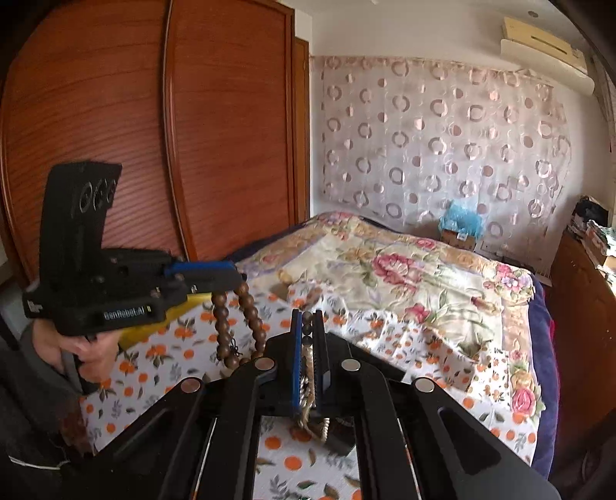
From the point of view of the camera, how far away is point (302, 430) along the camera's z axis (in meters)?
0.25

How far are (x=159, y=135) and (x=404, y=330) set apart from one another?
1134 millimetres

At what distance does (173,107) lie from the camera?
2.116 ft

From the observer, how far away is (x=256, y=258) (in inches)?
41.07

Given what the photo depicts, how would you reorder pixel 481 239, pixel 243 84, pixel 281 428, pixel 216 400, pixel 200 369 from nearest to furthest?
pixel 216 400 → pixel 281 428 → pixel 200 369 → pixel 243 84 → pixel 481 239

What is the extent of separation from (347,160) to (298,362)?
7.293 ft

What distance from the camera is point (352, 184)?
2.13m

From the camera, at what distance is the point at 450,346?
596mm

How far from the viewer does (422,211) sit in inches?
72.72

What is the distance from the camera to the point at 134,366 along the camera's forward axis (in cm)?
31.8

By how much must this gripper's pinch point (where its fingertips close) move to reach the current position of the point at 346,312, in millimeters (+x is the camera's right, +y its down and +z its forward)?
(123, 132, 597)

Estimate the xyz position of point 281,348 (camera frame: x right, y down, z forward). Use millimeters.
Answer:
(-10, 35, 87)

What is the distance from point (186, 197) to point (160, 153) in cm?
21.8

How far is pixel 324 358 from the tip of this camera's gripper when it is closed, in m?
0.05

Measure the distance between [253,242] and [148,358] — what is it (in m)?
0.94

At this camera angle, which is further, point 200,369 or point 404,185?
point 404,185

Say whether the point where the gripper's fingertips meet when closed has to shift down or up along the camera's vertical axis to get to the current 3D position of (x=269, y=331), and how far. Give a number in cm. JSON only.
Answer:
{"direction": "down", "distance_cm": 9.3}

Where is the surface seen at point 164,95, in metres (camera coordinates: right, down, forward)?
(-0.522, -0.601, 0.595)

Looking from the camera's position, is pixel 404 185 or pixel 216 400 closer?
pixel 216 400

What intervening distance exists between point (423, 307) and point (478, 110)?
1608 millimetres

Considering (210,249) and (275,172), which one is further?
(275,172)

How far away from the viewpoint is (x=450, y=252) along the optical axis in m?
1.16

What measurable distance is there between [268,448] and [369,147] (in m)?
2.13

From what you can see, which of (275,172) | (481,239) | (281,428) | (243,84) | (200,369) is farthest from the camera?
(481,239)

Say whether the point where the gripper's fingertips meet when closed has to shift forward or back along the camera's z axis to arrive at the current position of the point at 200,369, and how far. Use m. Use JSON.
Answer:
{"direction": "forward", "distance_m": 0.205}

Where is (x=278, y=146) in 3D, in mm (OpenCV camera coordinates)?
(-153, -612, 1183)

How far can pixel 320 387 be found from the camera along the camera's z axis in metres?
0.07
